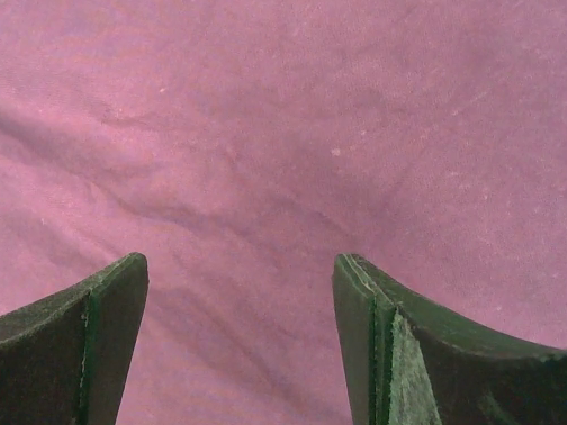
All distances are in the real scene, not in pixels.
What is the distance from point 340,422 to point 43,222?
0.200 m

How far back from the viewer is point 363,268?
12.6 centimetres

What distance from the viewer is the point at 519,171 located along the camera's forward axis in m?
0.218

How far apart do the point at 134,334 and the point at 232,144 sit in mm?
125

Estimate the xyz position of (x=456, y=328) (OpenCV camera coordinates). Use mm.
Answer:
(31, 21, 82)

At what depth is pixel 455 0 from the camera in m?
0.213

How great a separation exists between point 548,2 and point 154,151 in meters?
0.205

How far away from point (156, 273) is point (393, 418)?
17.8 cm

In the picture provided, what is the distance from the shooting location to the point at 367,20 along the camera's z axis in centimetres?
21.8

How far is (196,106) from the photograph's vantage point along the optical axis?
231 millimetres

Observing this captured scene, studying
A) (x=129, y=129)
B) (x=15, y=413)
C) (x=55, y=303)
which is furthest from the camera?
(x=129, y=129)

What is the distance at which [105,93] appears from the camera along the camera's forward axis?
235mm

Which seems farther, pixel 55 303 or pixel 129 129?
pixel 129 129

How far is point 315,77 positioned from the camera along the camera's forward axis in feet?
0.733

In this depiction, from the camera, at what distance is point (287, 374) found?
0.786 ft

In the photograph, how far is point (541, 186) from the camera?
0.713 feet

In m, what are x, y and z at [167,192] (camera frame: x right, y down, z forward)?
(-0.063, -0.011, 0.237)

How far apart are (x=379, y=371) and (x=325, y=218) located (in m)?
0.135

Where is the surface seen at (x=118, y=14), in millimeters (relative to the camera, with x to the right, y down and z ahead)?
(-88, -106, 231)

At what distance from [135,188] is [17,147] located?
2.96 inches

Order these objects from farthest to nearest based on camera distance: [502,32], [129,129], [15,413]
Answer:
1. [129,129]
2. [502,32]
3. [15,413]

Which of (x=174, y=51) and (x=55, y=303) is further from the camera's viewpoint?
(x=174, y=51)

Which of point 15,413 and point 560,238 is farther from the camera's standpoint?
point 560,238
